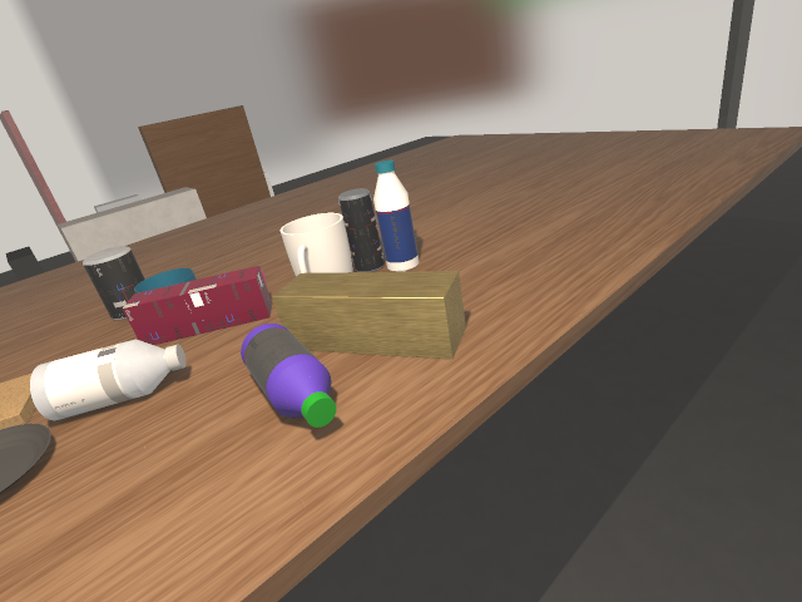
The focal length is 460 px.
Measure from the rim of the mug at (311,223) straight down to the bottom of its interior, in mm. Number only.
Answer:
108
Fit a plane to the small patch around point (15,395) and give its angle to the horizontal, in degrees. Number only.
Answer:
0
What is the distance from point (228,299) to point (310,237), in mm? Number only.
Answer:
149
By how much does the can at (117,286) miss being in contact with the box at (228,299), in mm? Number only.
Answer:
93
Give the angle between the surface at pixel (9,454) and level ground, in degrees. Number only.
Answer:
0
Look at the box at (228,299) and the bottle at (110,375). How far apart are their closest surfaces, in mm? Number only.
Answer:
91
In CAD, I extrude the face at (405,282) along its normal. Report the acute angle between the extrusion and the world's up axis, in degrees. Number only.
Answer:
0
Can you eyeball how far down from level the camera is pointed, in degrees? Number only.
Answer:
27
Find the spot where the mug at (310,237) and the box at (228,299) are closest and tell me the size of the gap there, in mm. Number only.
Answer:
46
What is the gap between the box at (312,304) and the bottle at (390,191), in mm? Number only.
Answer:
171
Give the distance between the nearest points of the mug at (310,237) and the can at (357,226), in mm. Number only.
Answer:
12
